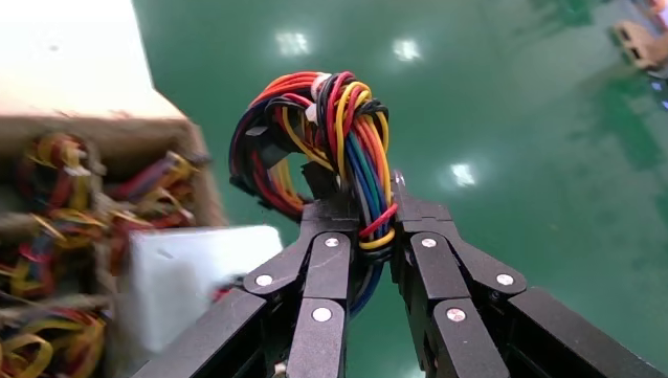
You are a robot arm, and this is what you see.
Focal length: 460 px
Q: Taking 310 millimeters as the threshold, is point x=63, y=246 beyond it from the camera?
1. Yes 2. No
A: 1
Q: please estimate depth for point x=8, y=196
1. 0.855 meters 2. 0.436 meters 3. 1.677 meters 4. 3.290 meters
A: 2
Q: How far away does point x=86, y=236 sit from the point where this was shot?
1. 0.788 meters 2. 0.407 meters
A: 2
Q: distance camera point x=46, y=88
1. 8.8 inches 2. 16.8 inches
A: 2
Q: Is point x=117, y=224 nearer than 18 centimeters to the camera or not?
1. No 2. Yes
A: 1
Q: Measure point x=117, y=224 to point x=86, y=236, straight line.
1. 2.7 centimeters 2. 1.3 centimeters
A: 1
